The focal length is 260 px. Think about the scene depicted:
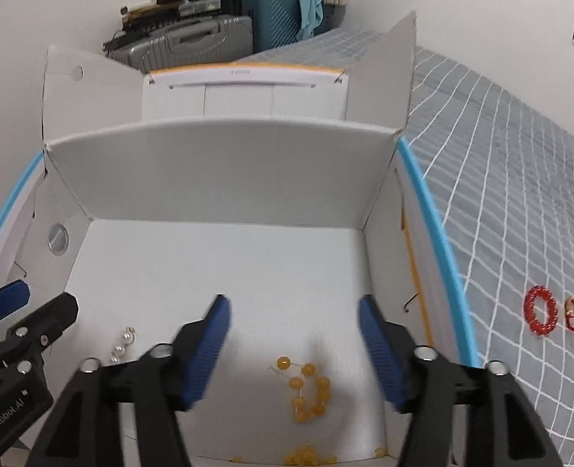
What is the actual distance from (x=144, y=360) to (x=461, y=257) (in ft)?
1.022

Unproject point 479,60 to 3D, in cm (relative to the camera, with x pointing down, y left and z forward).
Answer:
(-69.1, -75.0, 65.4)

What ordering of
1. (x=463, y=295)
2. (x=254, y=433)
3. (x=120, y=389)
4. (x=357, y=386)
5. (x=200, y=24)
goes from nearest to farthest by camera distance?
(x=120, y=389) → (x=463, y=295) → (x=254, y=433) → (x=357, y=386) → (x=200, y=24)

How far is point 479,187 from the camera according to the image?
0.349 meters

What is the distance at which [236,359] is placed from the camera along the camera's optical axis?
193mm

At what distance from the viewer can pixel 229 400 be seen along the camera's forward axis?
17.2 cm

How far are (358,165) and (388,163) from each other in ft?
0.083

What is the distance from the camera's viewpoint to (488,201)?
329 millimetres

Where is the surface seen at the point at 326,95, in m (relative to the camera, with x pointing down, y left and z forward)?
(-0.220, -0.062, 0.377)

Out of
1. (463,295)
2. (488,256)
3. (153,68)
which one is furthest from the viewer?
(153,68)

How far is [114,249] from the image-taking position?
0.812ft

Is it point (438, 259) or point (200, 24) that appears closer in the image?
point (438, 259)

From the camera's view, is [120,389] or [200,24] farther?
[200,24]

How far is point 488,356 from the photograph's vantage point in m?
0.183

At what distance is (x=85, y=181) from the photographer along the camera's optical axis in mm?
216

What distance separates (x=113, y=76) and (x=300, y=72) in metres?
0.290

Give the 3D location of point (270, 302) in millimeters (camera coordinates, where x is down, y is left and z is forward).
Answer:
(60, 15, 224)

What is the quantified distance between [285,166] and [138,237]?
180mm

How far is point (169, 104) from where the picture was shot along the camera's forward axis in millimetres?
373

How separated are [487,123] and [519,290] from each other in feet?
1.820

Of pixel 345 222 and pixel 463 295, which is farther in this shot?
pixel 345 222

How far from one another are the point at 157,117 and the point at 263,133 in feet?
1.001

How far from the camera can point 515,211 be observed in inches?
12.71
